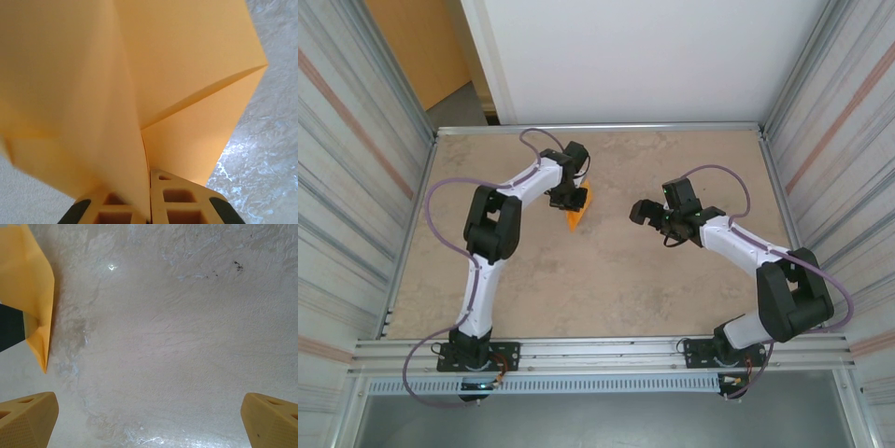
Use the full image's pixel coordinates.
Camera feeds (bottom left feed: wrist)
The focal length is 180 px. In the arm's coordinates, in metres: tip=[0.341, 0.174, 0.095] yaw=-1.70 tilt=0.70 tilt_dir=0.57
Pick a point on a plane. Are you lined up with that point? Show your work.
Plane: at (33, 298)
Going straight down, the gripper lands at: (193, 375)
Offset right in the image: about -0.235 m
Offset up in the image: about 0.095 m
Image right, in the arm's axes = (cos(yaw), sin(yaw)) = (cos(-1.70), sin(-1.70)) = (-0.129, -0.992)
Image up, in the arm's axes = (-sin(yaw), cos(yaw)) = (0.992, -0.129)
Move = offset right * image right + offset up * image up = -0.235 * (-0.129, -0.992) + 0.095 * (0.992, -0.129) = (0.125, 0.221) m
New position = tip + move = (0.341, 0.174) + (0.125, 0.221) = (0.466, 0.395) m
Length of the move = sqrt(0.125^2 + 0.221^2) = 0.254 m
Lined up (within 0.02 m)? 0.254 >= 0.02, so no
